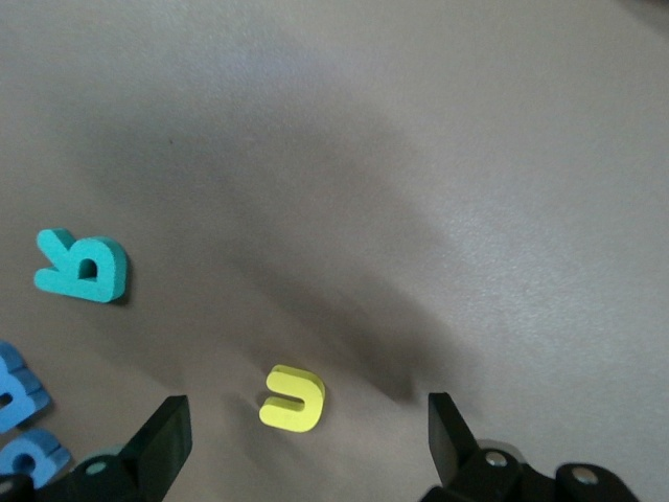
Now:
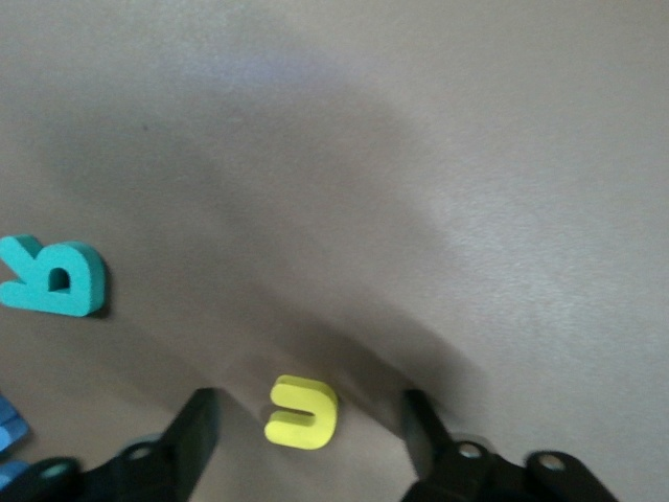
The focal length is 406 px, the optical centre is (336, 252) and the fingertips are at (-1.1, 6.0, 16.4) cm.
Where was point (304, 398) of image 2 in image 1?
[296, 386]
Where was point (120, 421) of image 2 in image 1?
[130, 400]
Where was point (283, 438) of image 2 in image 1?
[275, 421]
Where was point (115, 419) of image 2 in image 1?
[126, 397]
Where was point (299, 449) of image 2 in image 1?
[289, 431]
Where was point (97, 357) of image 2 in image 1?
[115, 339]
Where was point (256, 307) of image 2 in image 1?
[258, 303]
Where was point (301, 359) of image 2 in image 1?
[297, 349]
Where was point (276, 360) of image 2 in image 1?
[274, 350]
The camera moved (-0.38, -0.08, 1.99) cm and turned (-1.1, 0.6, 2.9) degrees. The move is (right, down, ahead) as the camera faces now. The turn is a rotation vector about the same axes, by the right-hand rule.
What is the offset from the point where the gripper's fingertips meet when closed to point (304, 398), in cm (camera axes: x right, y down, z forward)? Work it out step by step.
Same point in image 1: (296, 386)
Lens distortion: small
Corrected for the turn = (296, 386) rotated by (1.1, -0.6, -2.9) degrees = (299, 379)
Disparity in y = 379 - 398 = -19 px
Pixels from centre = 379 - 252 = 127 px
Depth = (focal length * move down - pixels from centre * move ahead) / disparity = (406 * (-0.08) - 127 * 1.99) / (-19) = (-32.48 - 252.73) / (-19) = -285.21 / (-19) = 15.0 cm
Right of the camera = (x - centre x) * depth / focal length = (304 - 336) * 15.0 / 406 = -1.2 cm
Down from the camera = (y - centre y) * depth / focal length = (398 - 252) * 15.0 / 406 = 5.4 cm
Offset = (right, down, depth) - fingertips = (-1.2, 5.4, 15.0) - (-1.1, 6.0, 16.4) = (-0.1, -0.6, -1.4) cm
If I closed now, would that point be between the fingertips? yes
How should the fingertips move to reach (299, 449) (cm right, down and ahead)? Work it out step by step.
Same point in image 1: (289, 431)
Lens distortion: small
Corrected for the turn = (289, 431) rotated by (1.1, -0.6, -2.9) degrees = (294, 424)
Disparity in y = 424 - 449 = -25 px
Pixels from centre = 424 - 252 = 172 px
Depth = (focal length * move down - pixels from centre * move ahead) / disparity = (406 * (-0.08) - 172 * 1.99) / (-25) = (-32.48 - 342.28) / (-25) = -374.76 / (-25) = 15.0 cm
Right of the camera = (x - centre x) * depth / focal length = (299 - 336) * 15.0 / 406 = -1.4 cm
Down from the camera = (y - centre y) * depth / focal length = (449 - 252) * 15.0 / 406 = 7.3 cm
Offset = (right, down, depth) - fingertips = (-1.4, 7.3, 15.0) - (-1.1, 6.0, 16.4) = (-0.3, 1.3, -1.4) cm
If I closed now, would that point be between the fingertips? maybe
